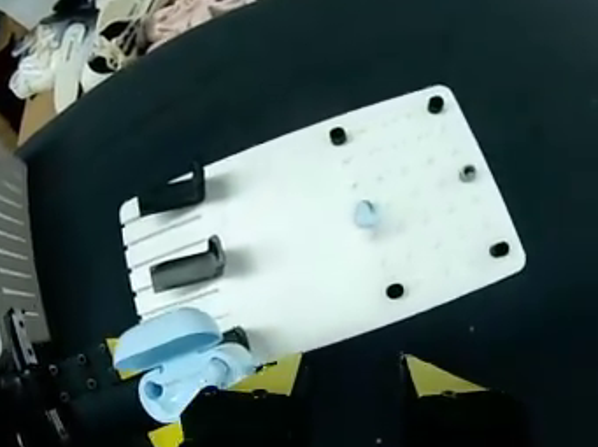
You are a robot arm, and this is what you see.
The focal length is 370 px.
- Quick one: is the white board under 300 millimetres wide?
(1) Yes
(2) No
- (1)
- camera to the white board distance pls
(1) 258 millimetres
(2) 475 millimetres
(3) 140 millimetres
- (1)
